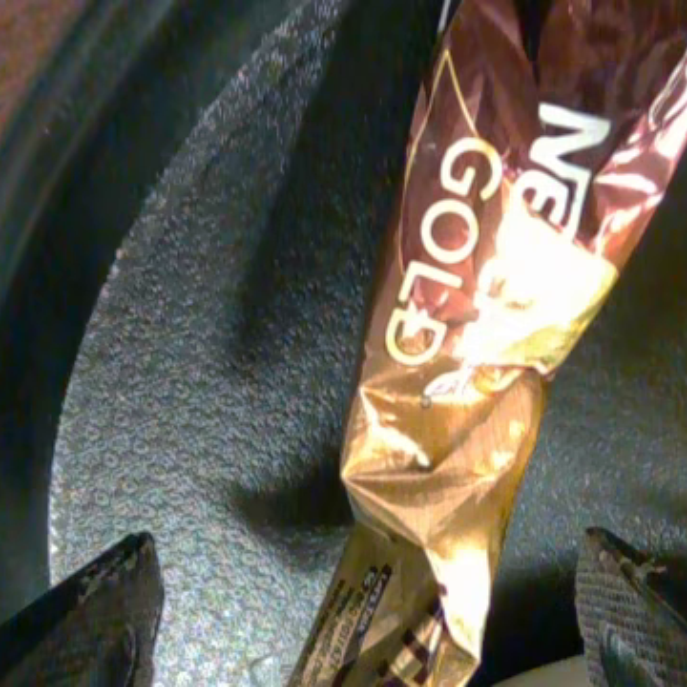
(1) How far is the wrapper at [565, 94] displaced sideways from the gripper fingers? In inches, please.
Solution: 1.0 inches to the right.
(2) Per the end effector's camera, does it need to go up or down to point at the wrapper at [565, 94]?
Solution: Up.
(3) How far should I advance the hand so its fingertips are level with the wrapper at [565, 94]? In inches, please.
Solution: Around 0.6 inches.
